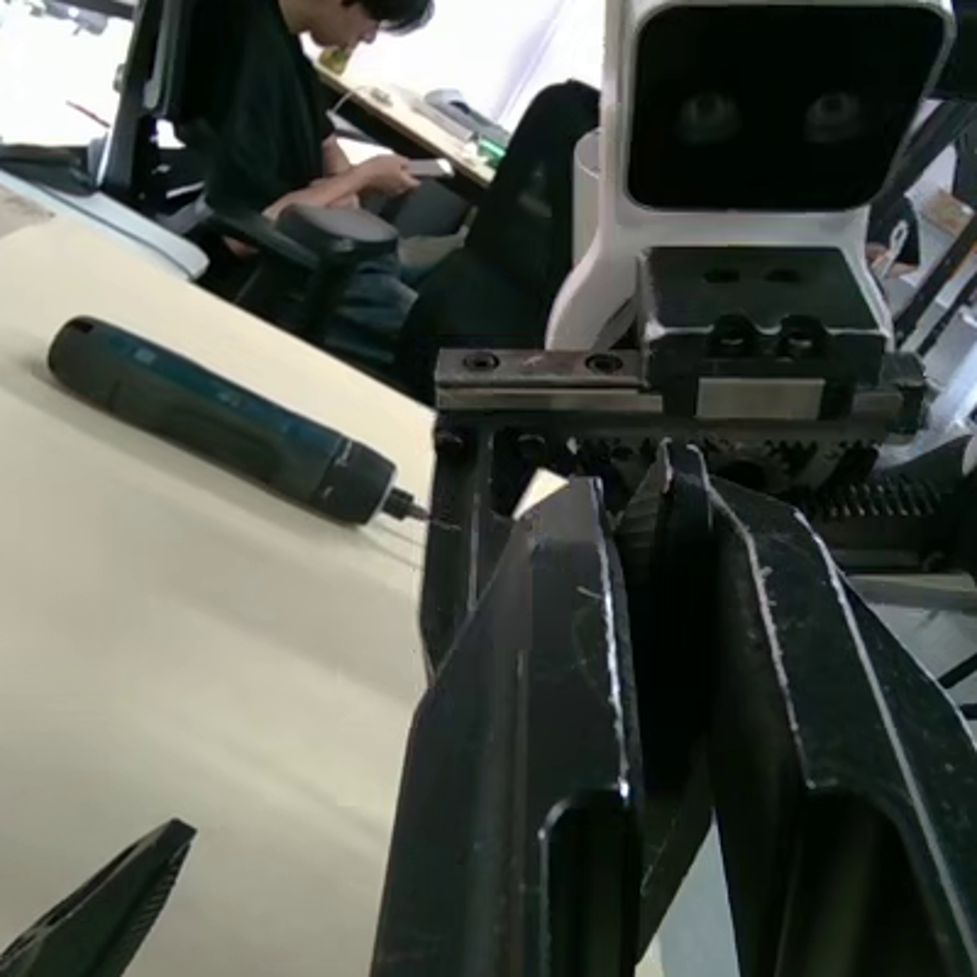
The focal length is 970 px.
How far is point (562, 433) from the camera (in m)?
0.145
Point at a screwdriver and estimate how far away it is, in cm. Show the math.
Position in the image: (118, 370)
Opposite edges: (222, 465), (256, 395)
Size in pixels = √((256 - 222)² + (465 - 395)²) = 78 px
Actual size ≈ 3.9 cm
Depth = focal length · actual size / size in pixels = 970 · 3.9 / 78 = 48.5 cm
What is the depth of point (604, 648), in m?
0.065
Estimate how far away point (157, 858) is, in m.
0.120
